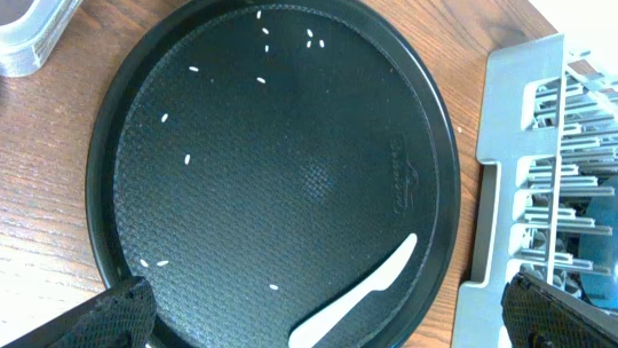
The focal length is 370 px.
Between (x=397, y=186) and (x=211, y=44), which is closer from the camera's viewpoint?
(x=211, y=44)

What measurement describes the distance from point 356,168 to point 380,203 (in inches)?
1.81

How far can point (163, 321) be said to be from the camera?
0.899 feet

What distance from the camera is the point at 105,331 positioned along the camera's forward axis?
7.8 centimetres

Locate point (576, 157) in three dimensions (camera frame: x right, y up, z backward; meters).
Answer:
(0.411, 0.025, -0.544)

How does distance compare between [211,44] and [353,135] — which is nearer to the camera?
[211,44]

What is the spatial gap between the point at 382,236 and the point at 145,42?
10.72 inches

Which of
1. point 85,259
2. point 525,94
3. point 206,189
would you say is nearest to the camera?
point 85,259

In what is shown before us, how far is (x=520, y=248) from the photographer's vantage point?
1.313 feet

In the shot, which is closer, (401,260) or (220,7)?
(220,7)

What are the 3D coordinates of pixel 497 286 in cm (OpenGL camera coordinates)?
(20.9, -12.5, -40.2)

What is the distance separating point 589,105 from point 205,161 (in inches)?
21.58

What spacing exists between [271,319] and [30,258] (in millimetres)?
175

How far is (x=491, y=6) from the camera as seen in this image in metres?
0.505

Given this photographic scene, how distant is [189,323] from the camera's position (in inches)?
11.17

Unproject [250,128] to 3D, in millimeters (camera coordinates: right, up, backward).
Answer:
(-49, 38, -313)

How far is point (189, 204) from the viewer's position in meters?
0.287

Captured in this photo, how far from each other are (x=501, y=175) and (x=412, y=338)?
21.7cm

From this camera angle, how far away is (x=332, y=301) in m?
0.346

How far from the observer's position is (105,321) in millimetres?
78

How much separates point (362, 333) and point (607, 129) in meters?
0.515

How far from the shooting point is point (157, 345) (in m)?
0.263

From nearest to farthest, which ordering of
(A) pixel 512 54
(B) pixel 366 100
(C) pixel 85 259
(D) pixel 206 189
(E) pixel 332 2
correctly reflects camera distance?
(C) pixel 85 259 < (D) pixel 206 189 < (E) pixel 332 2 < (B) pixel 366 100 < (A) pixel 512 54
